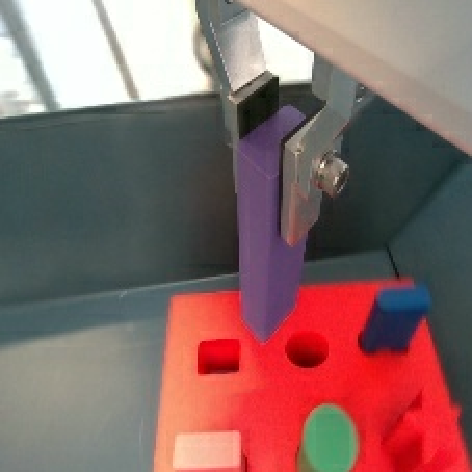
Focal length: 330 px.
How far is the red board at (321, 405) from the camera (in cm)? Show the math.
True size ≈ 23.0 cm
Edge pixels: (161, 405), (452, 405)
Size in pixels = 452 - 161 = 291 px
Distance = focal length · true size / size in pixels = 330 · 23.0 / 291 = 26.1 cm
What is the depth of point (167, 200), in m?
0.327
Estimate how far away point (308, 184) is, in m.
0.124
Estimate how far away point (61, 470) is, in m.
0.281
